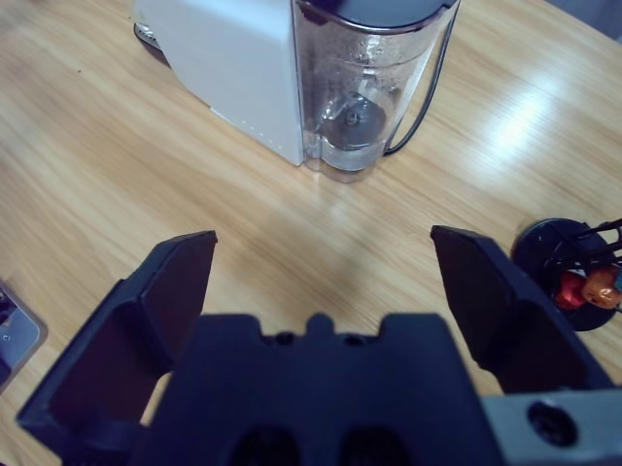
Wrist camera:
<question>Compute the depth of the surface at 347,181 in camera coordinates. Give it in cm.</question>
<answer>About 30 cm</answer>
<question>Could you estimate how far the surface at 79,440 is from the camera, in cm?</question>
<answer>About 5 cm</answer>
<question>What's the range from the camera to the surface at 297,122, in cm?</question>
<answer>About 24 cm</answer>
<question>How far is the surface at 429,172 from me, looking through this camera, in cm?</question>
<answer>About 31 cm</answer>
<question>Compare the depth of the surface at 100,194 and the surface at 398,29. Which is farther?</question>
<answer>The surface at 100,194</answer>
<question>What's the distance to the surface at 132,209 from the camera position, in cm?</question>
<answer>About 29 cm</answer>
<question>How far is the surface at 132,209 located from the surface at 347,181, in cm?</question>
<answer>About 22 cm</answer>
